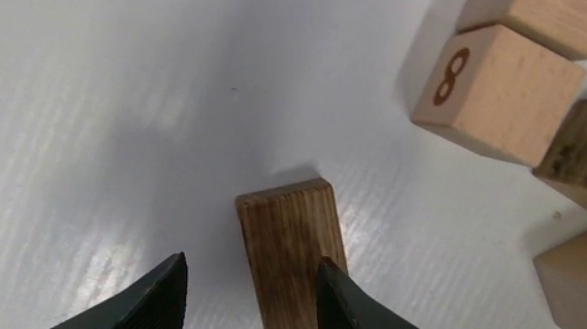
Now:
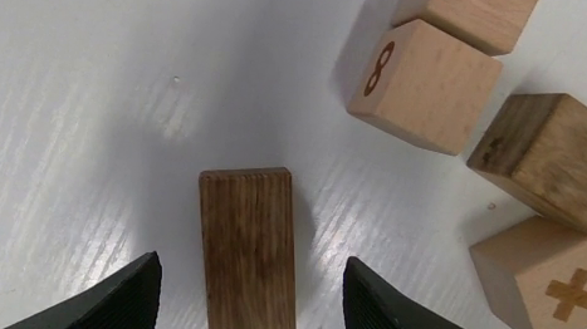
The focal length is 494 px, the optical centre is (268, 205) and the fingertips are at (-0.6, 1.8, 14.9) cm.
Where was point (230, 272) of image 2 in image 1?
[284, 296]
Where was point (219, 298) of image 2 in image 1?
[277, 324]
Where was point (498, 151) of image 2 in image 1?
[571, 159]
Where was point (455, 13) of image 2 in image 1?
[538, 17]
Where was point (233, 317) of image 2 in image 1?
out of view
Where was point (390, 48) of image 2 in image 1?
[463, 55]
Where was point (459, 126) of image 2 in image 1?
[540, 136]
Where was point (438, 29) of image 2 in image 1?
[519, 34]
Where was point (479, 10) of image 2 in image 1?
[563, 14]
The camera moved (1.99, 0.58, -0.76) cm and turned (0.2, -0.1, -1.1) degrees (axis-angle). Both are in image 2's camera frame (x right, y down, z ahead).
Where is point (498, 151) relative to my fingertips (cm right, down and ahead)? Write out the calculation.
In image 1: (571, 159)
Lens distortion: small
Corrected for the turn = (571, 159) rotated by (-0.2, 0.1, 1.1) degrees = (573, 167)
Shift in x = 573 - 498 = 75 px
Pixels from centre = 573 - 268 = 305 px
Depth = (focal length * move right - pixels from centre * move ahead) / shift = (494 * 1.99 - 305 * (-0.76)) / 75 = (983.06 - (-231.8)) / 75 = 1214.86 / 75 = 16.2 cm
Right of the camera = (x - centre x) * depth / focal length = (498 - 268) * 16.2 / 494 = 7.5 cm
Down from the camera = (y - centre y) * depth / focal length = (151 - 205) * 16.2 / 494 = -1.8 cm
Offset = (right, down, depth) - fingertips = (7.5, -1.8, 16.2) - (-0.6, 1.8, 14.9) = (8.1, -3.6, 1.3) cm
Is that point where the fingertips would close? no
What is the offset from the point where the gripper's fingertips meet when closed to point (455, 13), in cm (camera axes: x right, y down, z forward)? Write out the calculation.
In image 1: (538, 17)
Lens distortion: small
Corrected for the turn = (538, 17) rotated by (-0.2, 0.1, 1.1) degrees = (542, 24)
Shift in x = 542 - 455 = 87 px
Pixels from centre = 542 - 268 = 274 px
Depth = (focal length * move right - pixels from centre * move ahead) / shift = (494 * 1.99 - 274 * (-0.76)) / 87 = (983.06 - (-208.24)) / 87 = 1191.3 / 87 = 13.7 cm
Right of the camera = (x - centre x) * depth / focal length = (455 - 268) * 13.7 / 494 = 5.2 cm
Down from the camera = (y - centre y) * depth / focal length = (13 - 205) * 13.7 / 494 = -5.3 cm
Offset = (right, down, depth) - fingertips = (5.2, -5.3, 13.7) - (-0.6, 1.8, 14.9) = (5.8, -7.1, -1.2) cm
Is that point where the fingertips would close? no
